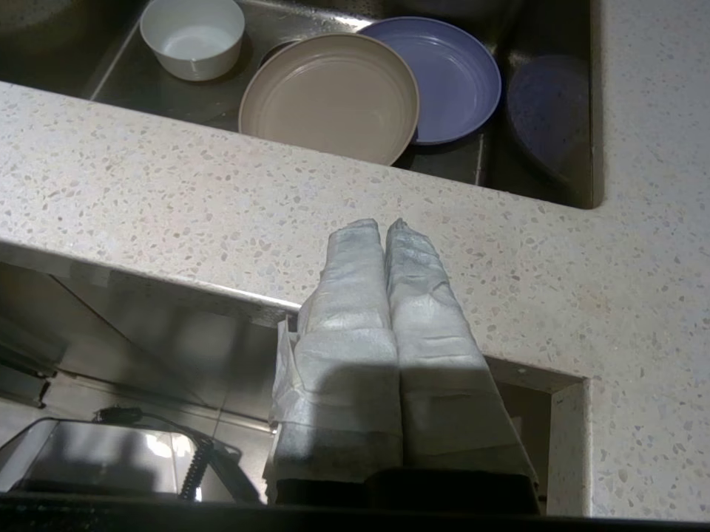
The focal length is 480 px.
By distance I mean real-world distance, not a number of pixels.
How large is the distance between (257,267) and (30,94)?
186 millimetres

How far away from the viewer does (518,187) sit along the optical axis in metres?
0.455

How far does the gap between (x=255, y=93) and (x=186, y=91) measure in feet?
0.323

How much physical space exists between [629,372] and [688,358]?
0.036m

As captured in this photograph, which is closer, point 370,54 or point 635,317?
point 635,317

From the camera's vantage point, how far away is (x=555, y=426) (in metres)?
0.265

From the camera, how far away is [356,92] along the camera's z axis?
1.801ft

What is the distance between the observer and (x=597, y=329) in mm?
261

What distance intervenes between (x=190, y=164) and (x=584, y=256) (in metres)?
0.235

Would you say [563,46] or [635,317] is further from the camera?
[563,46]

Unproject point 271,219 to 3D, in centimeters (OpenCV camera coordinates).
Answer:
(-4.6, -2.6, 26.4)

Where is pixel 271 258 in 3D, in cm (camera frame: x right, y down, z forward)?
(-4.5, -0.4, 25.5)

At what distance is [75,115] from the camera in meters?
0.281

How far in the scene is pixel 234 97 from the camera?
584mm

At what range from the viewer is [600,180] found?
1.013 ft

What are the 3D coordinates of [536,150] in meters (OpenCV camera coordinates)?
(0.161, -0.103, 0.430)

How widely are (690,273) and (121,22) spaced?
66.8cm

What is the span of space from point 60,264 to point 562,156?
355mm

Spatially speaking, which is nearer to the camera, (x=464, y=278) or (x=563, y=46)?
(x=464, y=278)

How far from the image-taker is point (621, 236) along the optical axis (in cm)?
28.8

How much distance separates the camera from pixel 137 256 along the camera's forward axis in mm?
248
